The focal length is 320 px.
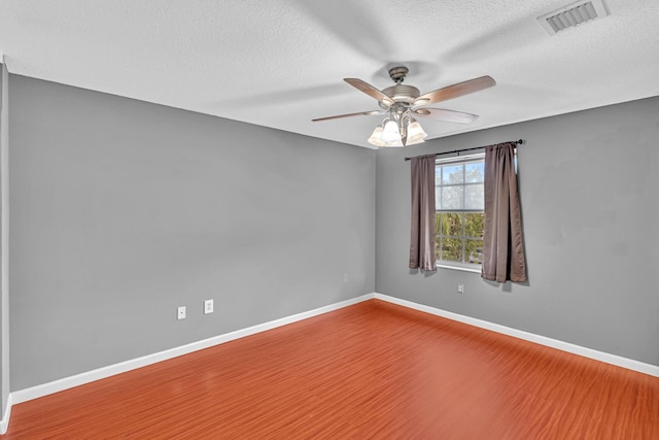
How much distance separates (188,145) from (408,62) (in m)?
2.24

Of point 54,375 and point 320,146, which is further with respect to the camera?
point 320,146

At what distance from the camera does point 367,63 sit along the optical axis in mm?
2145

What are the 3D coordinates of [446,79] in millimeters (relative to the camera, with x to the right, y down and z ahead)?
(901, -1080, 2439)

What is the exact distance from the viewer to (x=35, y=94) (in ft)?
7.93

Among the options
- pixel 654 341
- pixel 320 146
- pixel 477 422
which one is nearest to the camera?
pixel 477 422

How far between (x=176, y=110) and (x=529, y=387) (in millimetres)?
4029

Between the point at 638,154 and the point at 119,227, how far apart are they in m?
4.70

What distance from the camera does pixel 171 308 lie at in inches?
122

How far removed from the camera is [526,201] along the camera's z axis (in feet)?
11.7

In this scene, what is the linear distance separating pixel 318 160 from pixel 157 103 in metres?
2.03

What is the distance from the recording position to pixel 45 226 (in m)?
2.46

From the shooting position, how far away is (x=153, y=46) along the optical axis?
1942 mm

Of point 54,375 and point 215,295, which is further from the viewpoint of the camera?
point 215,295

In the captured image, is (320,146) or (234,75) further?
(320,146)

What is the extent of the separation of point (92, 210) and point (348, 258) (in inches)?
125

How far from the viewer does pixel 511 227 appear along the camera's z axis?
361 centimetres

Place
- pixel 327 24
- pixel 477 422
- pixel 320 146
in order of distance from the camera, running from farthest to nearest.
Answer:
1. pixel 320 146
2. pixel 477 422
3. pixel 327 24

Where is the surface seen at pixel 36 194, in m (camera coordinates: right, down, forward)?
(-2.25, -0.20, 2.43)

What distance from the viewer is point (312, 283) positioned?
4.32 metres

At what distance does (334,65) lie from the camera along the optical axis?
217 centimetres

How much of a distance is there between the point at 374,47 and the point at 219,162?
2107 millimetres

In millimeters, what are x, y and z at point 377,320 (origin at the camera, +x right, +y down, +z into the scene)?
(628, 1324, 4148)
